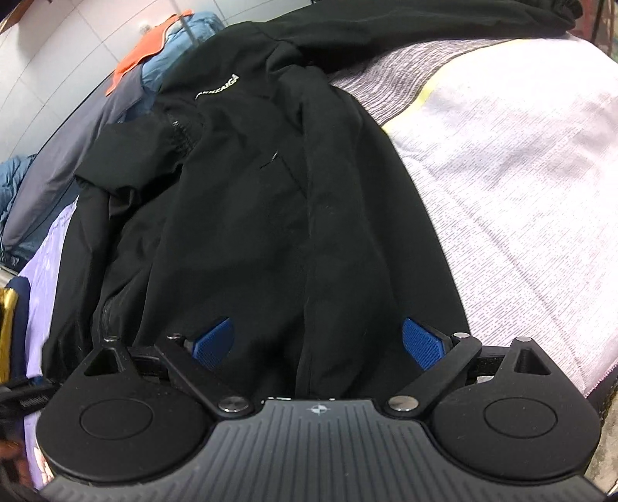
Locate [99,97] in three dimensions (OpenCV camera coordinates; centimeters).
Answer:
(-82.6, -58.7, 72.2)

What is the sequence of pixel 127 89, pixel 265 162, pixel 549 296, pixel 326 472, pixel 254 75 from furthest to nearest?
pixel 127 89
pixel 254 75
pixel 265 162
pixel 549 296
pixel 326 472

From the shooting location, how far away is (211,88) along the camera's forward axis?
1.107 ft

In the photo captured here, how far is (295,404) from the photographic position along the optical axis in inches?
2.22

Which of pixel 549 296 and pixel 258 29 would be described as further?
pixel 258 29

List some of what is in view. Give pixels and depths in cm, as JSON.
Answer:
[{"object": "pale striped blanket", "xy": [521, 173], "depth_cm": 15.9}]

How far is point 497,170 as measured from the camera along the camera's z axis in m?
0.167

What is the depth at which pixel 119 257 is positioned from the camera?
11.06 inches

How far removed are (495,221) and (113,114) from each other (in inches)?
36.07

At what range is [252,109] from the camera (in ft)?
0.904

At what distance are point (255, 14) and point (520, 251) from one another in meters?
1.399

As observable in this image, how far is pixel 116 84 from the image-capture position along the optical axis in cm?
59.6

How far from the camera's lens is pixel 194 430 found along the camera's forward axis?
0.044 meters

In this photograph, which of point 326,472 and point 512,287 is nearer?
point 326,472

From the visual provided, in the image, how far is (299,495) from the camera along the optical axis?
0.033 m

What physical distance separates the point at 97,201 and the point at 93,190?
0.035m

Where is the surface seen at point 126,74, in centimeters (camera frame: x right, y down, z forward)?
(-56.4, -52.2, 57.7)

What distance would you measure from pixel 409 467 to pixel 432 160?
7.94 inches
